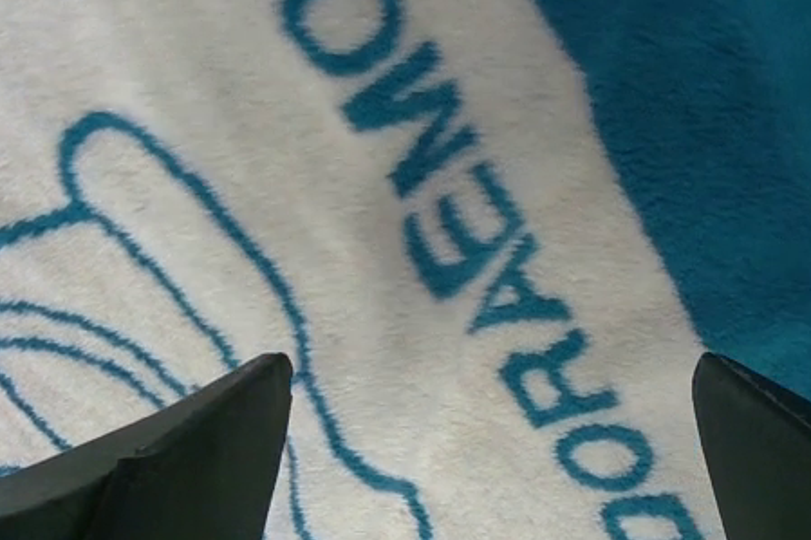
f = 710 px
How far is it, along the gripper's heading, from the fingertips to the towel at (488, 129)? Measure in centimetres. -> Roughly 4.8 cm ahead of the tips.
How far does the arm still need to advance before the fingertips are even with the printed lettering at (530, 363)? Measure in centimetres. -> 2.1 cm forward.
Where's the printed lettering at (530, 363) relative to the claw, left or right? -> Right!
